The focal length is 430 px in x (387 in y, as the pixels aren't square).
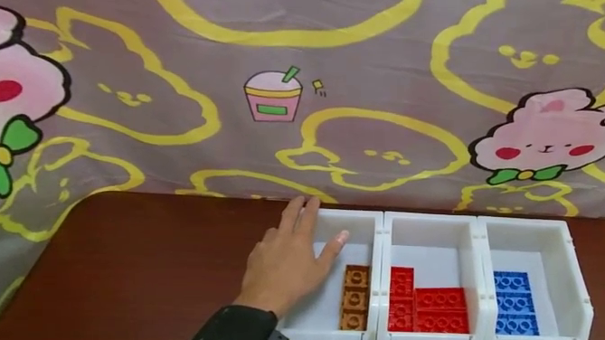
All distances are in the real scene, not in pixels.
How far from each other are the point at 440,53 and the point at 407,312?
0.329 m

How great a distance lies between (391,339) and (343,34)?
0.348 metres

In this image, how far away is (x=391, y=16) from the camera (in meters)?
0.358

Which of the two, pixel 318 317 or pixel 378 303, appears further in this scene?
pixel 318 317

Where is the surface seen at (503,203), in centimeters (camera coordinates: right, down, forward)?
(29.7, 5.5, 59.8)

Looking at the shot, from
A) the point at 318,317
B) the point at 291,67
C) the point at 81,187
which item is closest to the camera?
the point at 291,67

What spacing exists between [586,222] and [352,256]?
37.9 centimetres

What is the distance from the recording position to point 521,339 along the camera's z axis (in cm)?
44.2

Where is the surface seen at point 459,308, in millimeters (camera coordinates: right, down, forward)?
(192, 192, 502)

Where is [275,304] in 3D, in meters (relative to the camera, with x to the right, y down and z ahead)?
(-0.025, 0.144, 0.430)

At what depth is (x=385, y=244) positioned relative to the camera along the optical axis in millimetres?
509

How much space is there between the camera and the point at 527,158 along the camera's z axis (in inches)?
19.03

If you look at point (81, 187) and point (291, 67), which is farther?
point (81, 187)

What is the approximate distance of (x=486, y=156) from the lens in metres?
0.495

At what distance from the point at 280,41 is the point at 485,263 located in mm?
344

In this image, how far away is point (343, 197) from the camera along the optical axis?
0.638 m

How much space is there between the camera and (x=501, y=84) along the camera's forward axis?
15.74 inches

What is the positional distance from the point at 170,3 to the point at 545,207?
21.30 inches

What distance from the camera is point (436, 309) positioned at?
0.504 m

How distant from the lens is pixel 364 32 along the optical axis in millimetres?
379

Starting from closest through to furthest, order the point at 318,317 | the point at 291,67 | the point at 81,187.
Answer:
the point at 291,67, the point at 318,317, the point at 81,187

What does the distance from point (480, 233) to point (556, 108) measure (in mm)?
191
